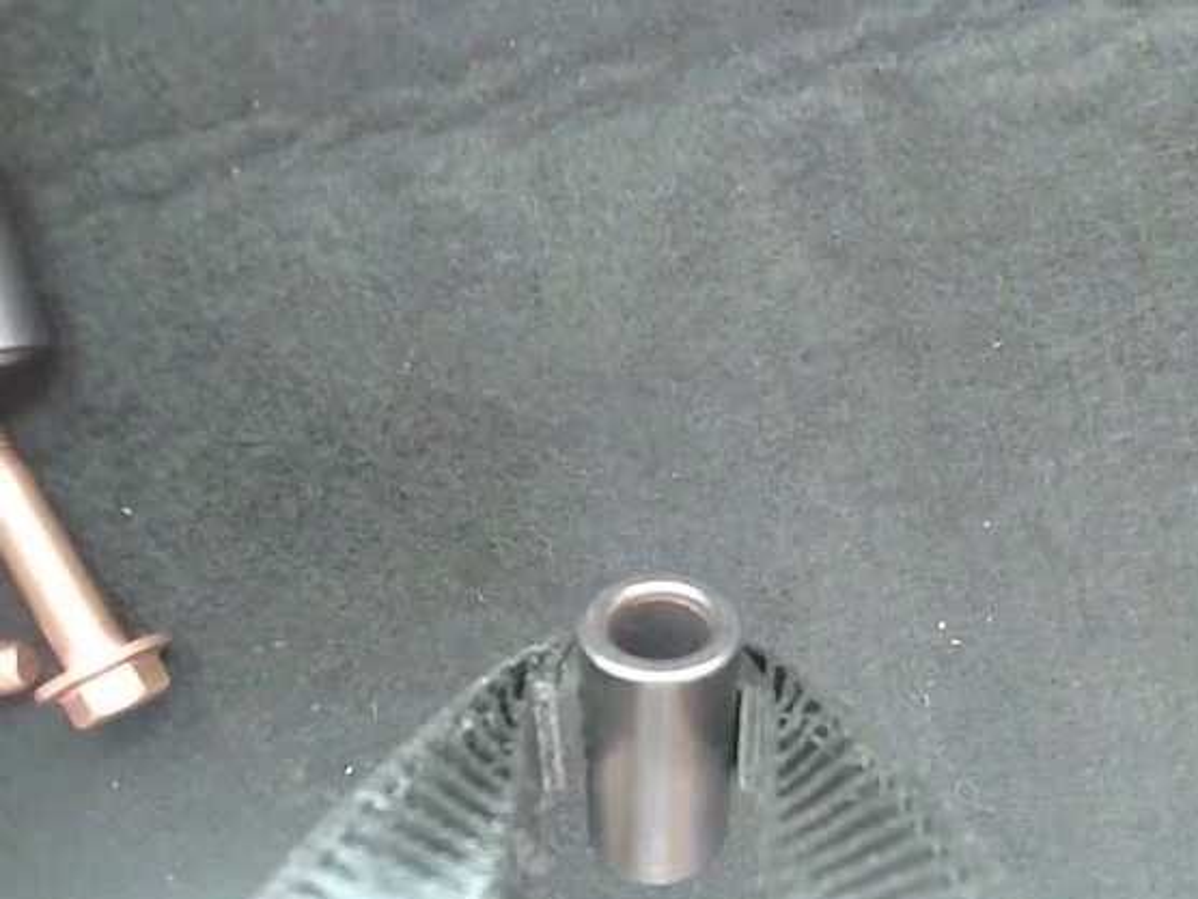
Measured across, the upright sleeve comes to 19 mm.
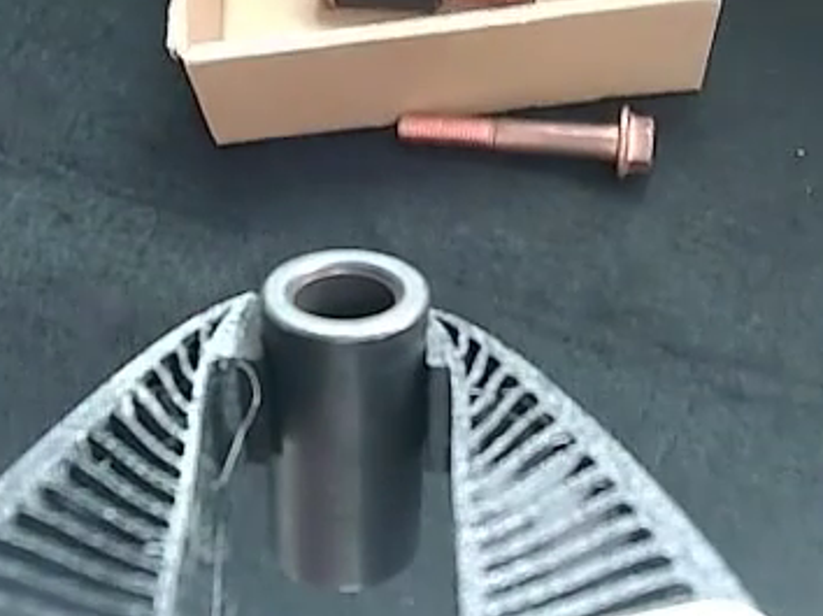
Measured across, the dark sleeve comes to 18 mm.
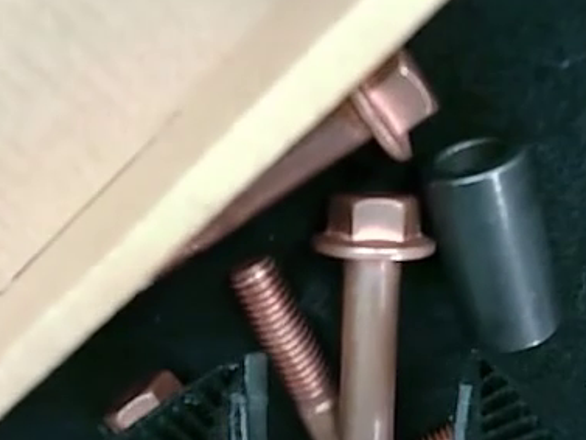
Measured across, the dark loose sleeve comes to 18 mm.
